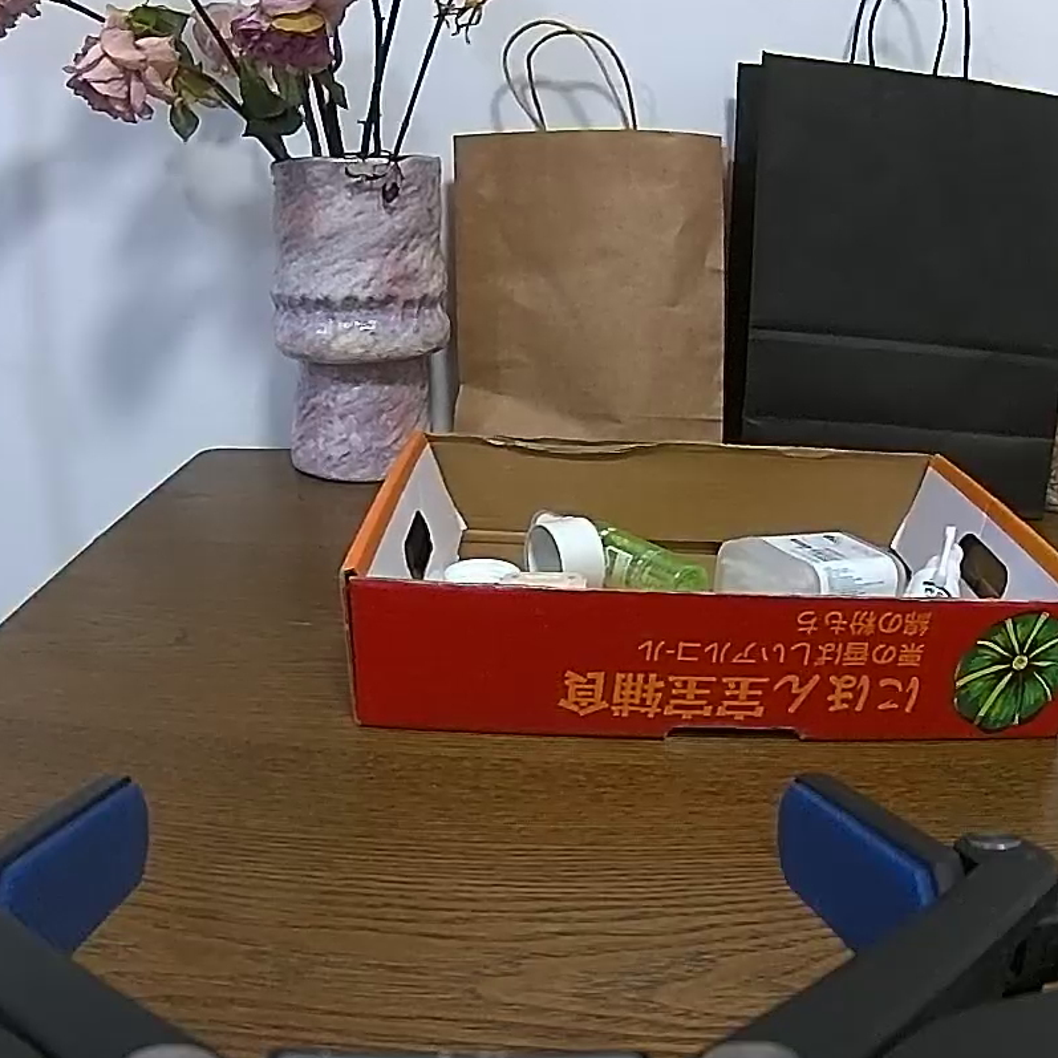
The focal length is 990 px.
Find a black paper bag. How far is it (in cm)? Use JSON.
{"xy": [903, 266], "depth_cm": 63.7}
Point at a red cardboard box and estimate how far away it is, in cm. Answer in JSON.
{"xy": [445, 656], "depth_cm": 39.7}
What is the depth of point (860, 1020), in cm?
6.5
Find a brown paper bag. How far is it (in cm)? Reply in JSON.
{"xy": [586, 236], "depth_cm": 70.6}
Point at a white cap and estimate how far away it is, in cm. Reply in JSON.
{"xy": [563, 542], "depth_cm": 50.8}
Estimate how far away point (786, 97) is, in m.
0.61
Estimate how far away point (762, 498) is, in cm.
59.3
